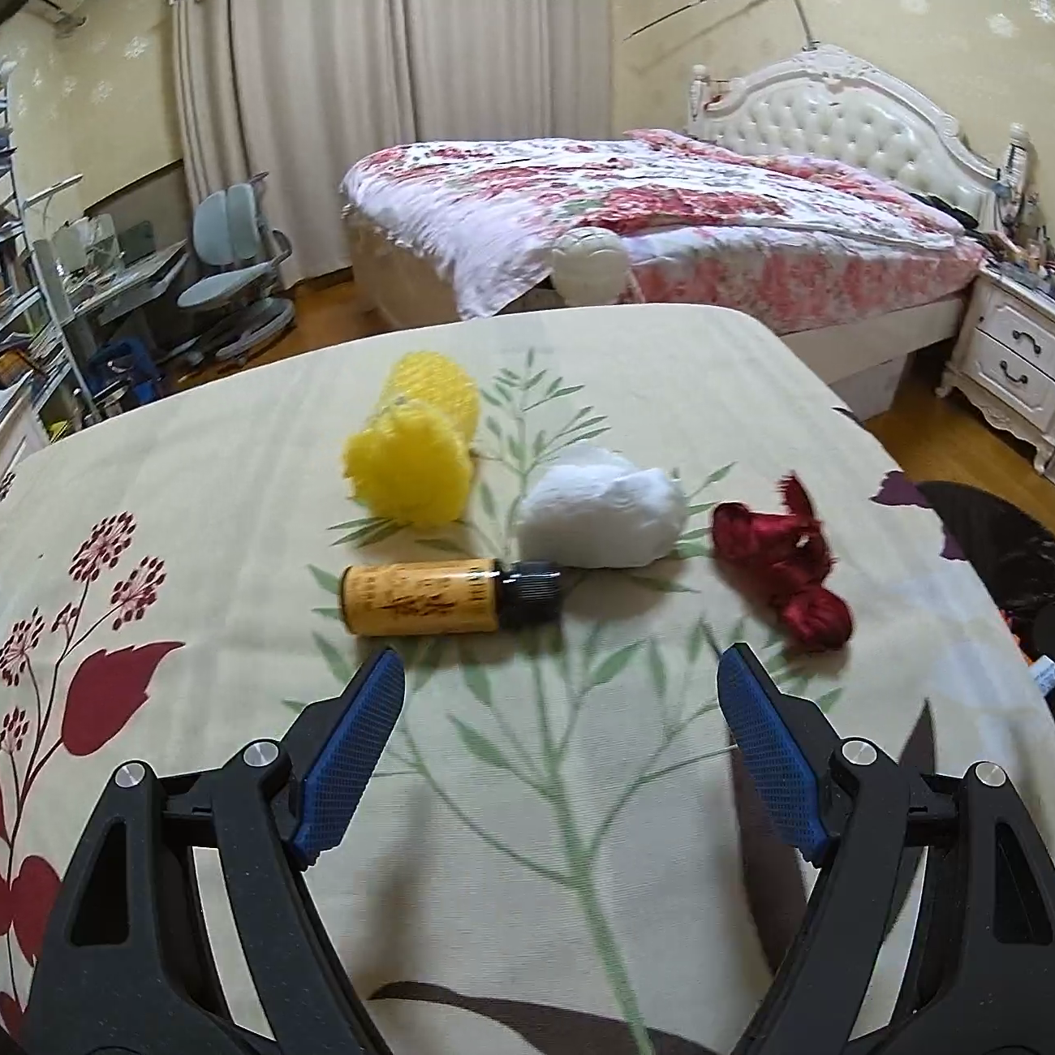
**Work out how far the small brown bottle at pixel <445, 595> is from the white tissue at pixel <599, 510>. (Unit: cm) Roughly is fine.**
Somewhere around 5cm.

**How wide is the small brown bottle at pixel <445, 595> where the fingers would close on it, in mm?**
Looks like 22mm.

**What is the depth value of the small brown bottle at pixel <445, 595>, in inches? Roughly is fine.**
Depth: 6in.

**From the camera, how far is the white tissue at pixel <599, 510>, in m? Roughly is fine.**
Around 0.15m.

